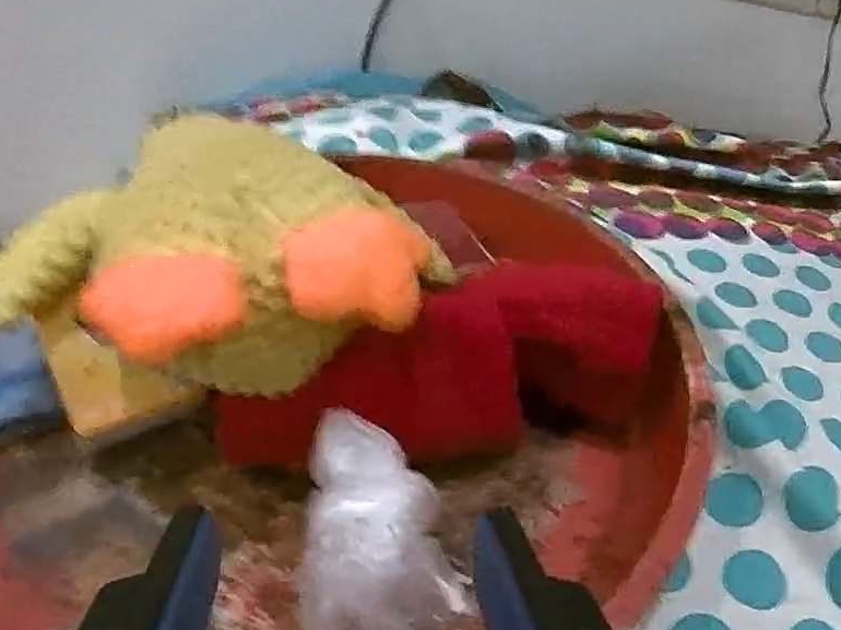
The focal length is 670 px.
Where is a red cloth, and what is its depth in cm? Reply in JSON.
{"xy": [558, 333], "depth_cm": 22.1}
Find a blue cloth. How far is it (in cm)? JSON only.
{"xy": [6, 397], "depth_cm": 25.3}
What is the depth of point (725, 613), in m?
0.18
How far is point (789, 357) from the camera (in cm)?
26.8
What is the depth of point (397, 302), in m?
0.18
